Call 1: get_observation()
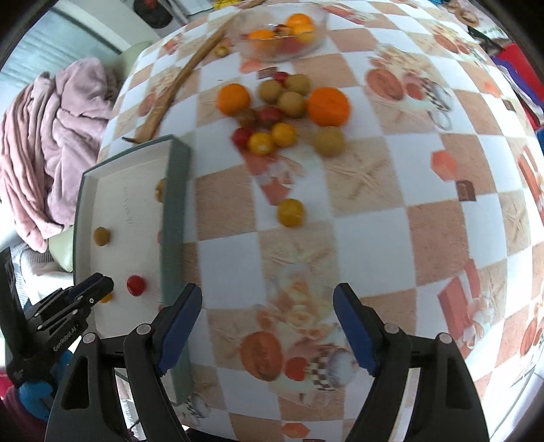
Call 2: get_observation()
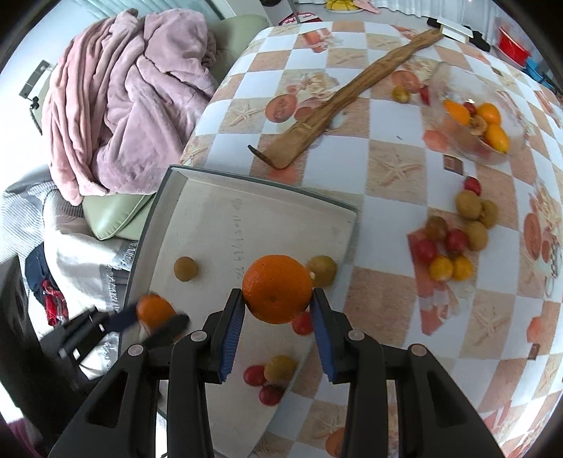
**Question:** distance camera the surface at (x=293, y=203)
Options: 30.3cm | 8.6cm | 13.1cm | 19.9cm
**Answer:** 19.9cm

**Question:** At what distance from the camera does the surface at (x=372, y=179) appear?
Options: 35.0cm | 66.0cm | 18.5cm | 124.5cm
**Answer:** 18.5cm

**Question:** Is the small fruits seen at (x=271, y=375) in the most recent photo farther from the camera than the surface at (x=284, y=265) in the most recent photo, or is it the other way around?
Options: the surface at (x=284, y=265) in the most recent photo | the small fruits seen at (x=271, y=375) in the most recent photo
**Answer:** the small fruits seen at (x=271, y=375) in the most recent photo

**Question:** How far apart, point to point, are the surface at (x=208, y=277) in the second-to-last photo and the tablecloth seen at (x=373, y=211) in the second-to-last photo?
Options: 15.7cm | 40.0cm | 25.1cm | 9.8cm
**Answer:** 15.7cm

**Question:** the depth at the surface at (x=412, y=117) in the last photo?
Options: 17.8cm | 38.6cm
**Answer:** 17.8cm

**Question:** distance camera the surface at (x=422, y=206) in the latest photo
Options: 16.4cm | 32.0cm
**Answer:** 16.4cm

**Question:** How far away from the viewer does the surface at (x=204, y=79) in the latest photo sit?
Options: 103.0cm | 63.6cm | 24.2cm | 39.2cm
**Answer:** 39.2cm

